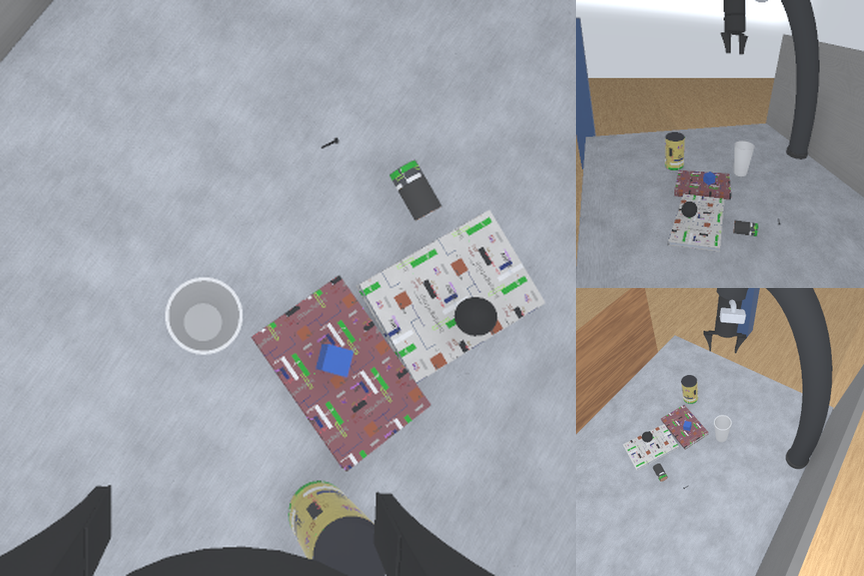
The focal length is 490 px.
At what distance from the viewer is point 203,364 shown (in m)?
0.53

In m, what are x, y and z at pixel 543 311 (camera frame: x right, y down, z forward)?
(0.300, 0.028, 0.609)

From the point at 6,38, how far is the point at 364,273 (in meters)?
0.48

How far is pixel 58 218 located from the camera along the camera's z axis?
20.49 inches

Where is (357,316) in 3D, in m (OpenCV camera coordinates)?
(0.075, 0.031, 0.550)

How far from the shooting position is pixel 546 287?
24.16 inches

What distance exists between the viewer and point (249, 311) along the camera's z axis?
546 mm

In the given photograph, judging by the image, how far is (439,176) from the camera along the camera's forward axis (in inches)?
23.89

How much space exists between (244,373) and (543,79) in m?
0.52

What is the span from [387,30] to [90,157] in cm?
38.9

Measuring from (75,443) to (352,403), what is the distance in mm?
294

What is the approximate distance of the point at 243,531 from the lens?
0.52 m

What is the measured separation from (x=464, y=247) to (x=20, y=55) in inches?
21.61

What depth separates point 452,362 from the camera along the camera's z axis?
0.58 metres

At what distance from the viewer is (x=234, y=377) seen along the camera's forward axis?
1.752 ft

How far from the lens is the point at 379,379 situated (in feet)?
1.79

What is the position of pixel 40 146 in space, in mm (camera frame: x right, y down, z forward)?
(-273, -156, 526)
